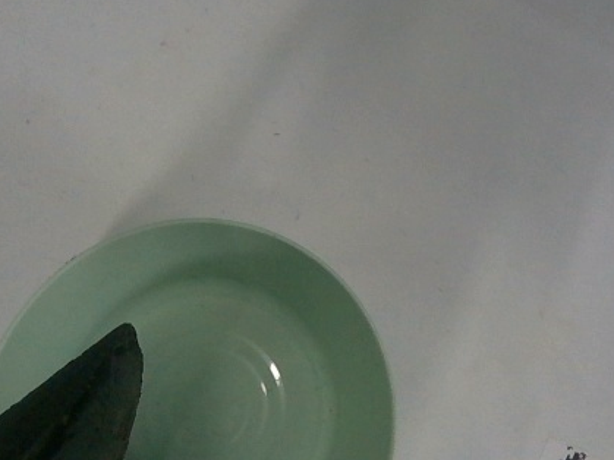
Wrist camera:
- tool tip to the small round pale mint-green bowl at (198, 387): 13 cm
